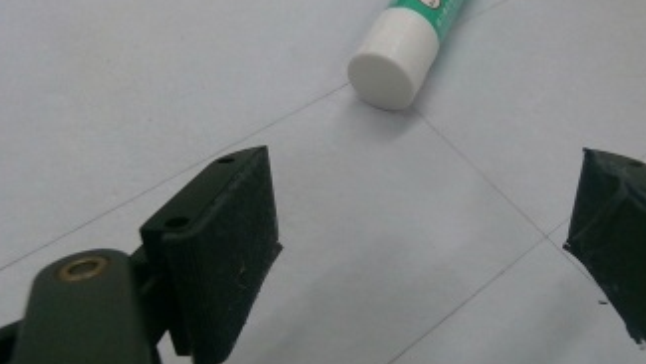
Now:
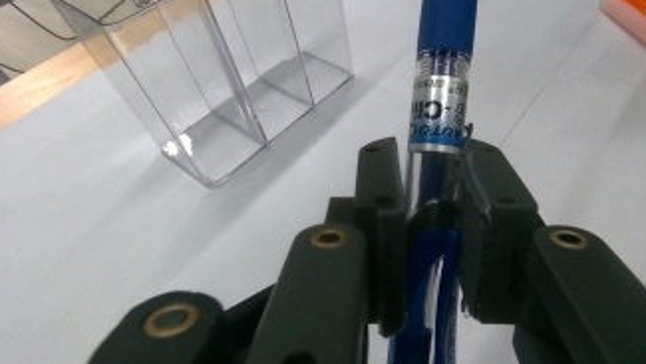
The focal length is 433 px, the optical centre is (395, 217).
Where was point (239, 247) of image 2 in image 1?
out of view
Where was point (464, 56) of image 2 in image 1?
moved
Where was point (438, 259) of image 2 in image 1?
moved
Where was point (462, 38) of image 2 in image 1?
moved
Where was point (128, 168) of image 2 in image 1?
out of view
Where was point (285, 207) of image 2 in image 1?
out of view
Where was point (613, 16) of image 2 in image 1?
out of view
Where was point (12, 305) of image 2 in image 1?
out of view
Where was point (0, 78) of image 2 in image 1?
out of view
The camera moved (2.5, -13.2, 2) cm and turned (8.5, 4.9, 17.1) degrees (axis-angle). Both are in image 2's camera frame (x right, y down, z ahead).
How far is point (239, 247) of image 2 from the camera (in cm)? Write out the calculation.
Same point in image 1: out of view, so can't triangulate
Depth by eye ≈ 22.2 cm
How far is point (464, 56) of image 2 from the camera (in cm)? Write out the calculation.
Same point in image 1: it moved, so can't triangulate
Depth by eye ≈ 10.6 cm
